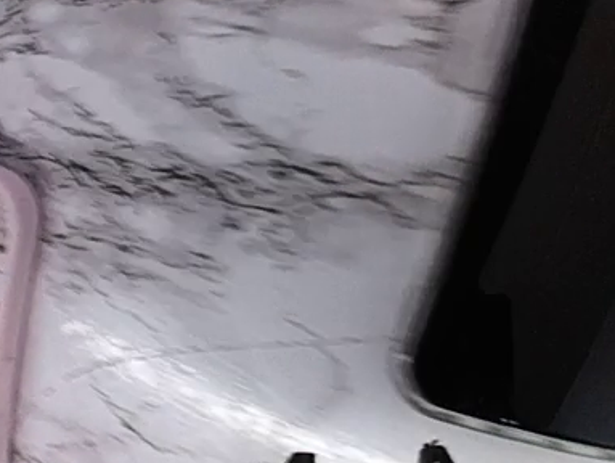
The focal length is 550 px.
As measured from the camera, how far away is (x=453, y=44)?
0.120 meters

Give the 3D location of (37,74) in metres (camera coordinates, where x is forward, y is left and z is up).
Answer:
(0.136, 0.075, 0.041)

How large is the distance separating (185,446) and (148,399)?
0.016m

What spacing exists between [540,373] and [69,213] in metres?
0.124

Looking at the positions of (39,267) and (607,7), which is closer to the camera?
(607,7)

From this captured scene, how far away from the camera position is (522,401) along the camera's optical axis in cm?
11.8

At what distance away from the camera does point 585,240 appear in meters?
0.112

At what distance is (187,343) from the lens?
0.451 ft

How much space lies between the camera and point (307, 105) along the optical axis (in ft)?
0.415

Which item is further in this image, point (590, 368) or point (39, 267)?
point (39, 267)

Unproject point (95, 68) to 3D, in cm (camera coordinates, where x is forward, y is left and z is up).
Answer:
(13.3, 5.6, 4.1)

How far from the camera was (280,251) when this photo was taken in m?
0.131

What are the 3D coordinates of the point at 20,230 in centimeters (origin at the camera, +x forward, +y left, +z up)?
(14.1, 8.0, -0.1)

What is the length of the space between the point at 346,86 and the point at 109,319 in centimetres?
8.5

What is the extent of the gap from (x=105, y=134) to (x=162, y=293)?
4.3 centimetres

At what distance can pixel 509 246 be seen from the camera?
0.377 ft

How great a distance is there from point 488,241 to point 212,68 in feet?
0.250

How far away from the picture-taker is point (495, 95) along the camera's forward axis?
120 mm

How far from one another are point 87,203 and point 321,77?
6.8 centimetres

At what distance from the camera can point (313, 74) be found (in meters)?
0.126
